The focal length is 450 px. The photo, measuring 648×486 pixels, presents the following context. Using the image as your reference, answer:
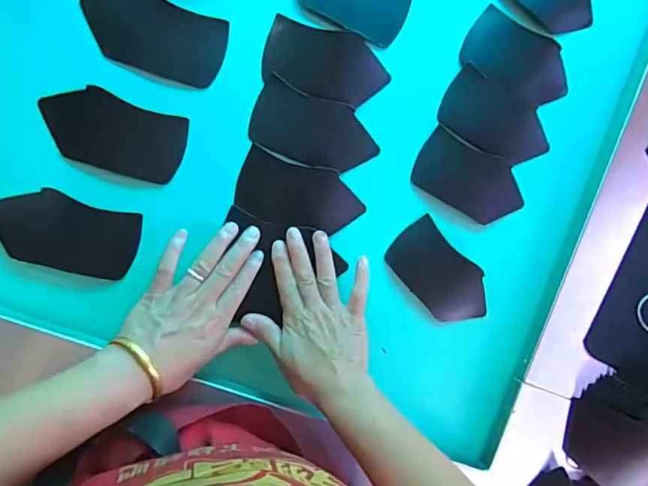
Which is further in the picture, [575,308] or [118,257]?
[575,308]

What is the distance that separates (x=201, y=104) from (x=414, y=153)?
0.227 meters

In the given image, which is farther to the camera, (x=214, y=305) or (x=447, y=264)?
(x=447, y=264)

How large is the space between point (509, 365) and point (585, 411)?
0.098 m

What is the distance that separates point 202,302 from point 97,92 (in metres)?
0.223

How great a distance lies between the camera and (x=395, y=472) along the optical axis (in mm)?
358

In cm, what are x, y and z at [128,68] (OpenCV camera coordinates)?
(-19.1, -17.2, 46.0)

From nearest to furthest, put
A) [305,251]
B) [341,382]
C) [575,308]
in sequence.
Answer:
[341,382] < [305,251] < [575,308]

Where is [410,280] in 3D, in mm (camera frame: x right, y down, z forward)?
(96, 42, 497)

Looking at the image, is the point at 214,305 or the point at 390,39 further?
the point at 390,39

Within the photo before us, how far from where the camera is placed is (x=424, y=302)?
501 millimetres

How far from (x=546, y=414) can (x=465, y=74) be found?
39.7 cm

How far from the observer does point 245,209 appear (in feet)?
1.532

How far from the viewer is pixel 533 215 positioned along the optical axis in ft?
1.640

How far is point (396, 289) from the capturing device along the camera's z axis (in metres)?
0.495

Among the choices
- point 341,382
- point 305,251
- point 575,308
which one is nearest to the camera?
point 341,382

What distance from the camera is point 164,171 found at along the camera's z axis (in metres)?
0.463

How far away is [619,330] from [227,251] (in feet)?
1.434

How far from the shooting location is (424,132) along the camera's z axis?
0.487 m

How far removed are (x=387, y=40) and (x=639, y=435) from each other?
0.499 meters

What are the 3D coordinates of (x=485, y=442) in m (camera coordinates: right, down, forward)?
(0.180, 0.223, 0.492)

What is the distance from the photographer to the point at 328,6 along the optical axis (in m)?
0.474

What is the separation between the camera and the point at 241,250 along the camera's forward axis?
441 millimetres
